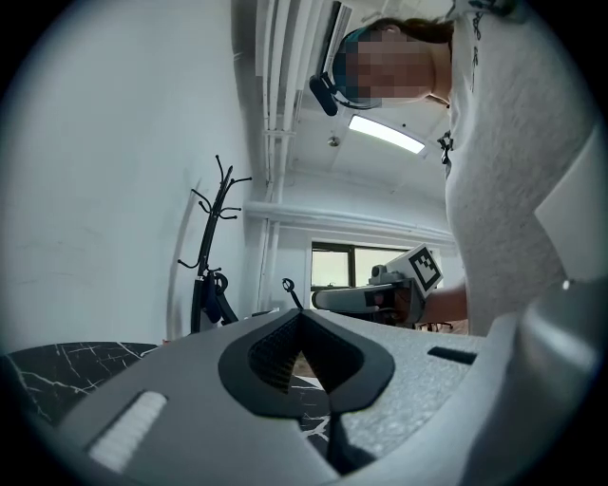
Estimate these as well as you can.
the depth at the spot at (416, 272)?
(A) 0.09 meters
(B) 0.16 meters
B

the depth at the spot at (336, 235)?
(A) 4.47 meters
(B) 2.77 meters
B

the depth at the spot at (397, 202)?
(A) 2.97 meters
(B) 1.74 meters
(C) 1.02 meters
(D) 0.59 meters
A

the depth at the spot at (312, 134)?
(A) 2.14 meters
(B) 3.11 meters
A

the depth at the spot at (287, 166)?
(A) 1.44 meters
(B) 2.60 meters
B

